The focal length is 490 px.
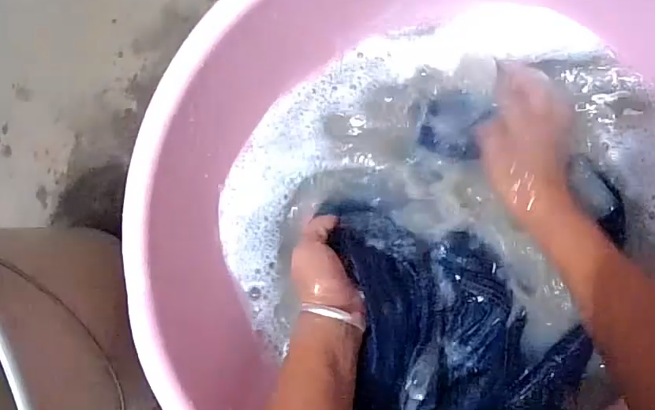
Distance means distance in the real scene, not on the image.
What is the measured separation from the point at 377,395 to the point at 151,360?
8.08 inches

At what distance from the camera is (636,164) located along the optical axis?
0.397 meters

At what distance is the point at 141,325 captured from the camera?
0.394 meters

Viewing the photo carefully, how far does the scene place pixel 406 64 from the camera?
1.556 feet

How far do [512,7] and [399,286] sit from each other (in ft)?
0.947

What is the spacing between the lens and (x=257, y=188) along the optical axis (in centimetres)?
48.7

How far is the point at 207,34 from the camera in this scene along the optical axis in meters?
0.372

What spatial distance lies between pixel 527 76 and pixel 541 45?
44mm

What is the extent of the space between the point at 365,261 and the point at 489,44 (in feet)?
0.801

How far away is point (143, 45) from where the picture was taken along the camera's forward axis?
0.645 m

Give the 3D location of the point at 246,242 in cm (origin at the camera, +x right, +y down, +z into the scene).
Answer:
(-8.4, 3.7, 49.2)

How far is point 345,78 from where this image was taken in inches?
19.26

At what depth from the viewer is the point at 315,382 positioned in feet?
1.149

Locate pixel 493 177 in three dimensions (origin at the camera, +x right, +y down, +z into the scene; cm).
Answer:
(14.2, -2.5, 40.1)

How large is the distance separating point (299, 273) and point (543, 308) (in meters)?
0.240

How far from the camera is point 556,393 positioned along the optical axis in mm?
413

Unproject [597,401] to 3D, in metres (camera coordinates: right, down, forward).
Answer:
(0.274, 0.205, 0.416)
